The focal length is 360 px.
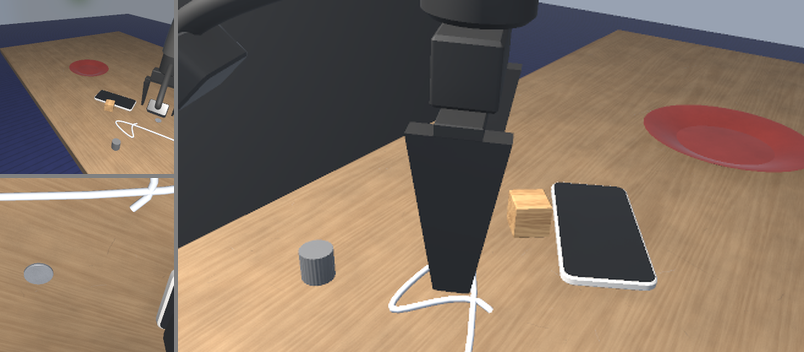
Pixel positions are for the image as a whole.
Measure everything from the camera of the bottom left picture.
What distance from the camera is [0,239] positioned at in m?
0.237

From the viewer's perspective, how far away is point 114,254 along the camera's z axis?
0.855ft

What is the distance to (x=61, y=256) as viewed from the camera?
256 millimetres

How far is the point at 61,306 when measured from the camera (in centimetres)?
29.9
